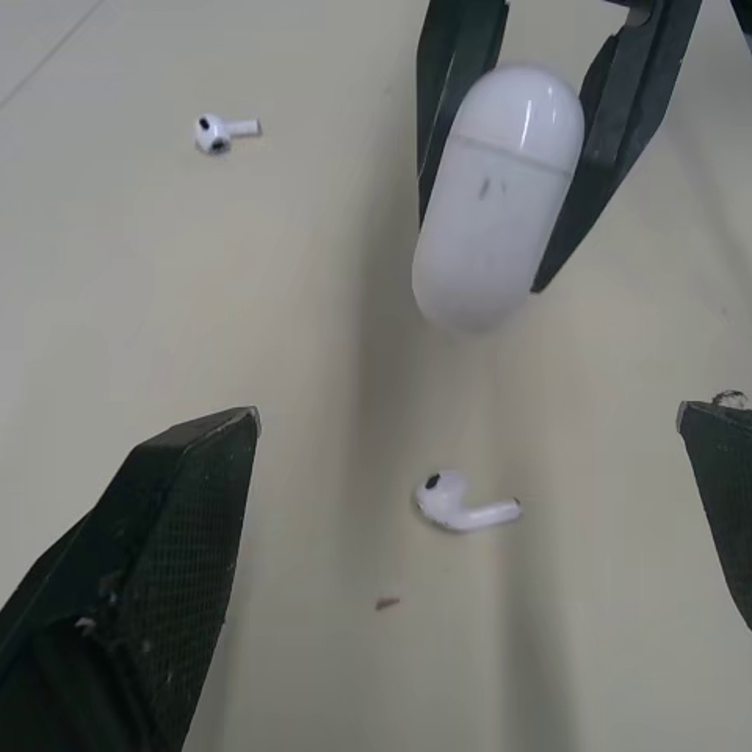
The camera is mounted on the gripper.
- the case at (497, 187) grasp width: 2 cm
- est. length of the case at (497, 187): 4 cm
